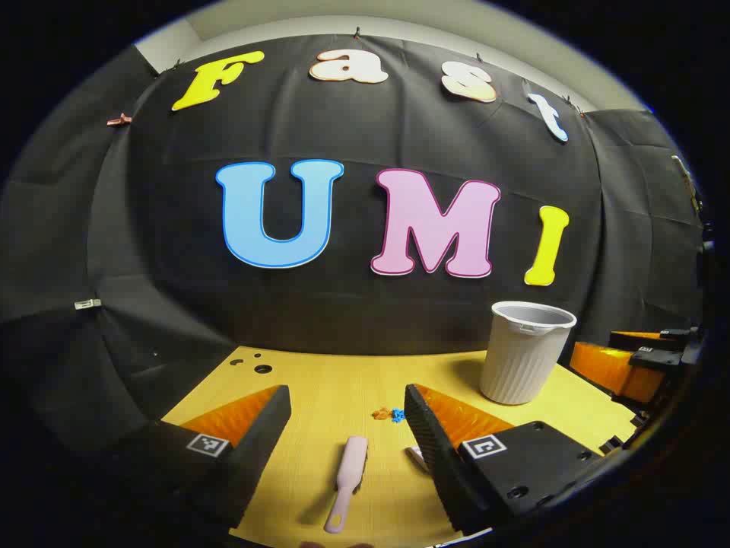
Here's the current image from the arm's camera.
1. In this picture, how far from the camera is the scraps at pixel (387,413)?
44.8 centimeters.
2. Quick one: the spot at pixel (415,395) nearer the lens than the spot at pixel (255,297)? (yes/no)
Yes.
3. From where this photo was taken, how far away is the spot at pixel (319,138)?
52.9 centimeters.
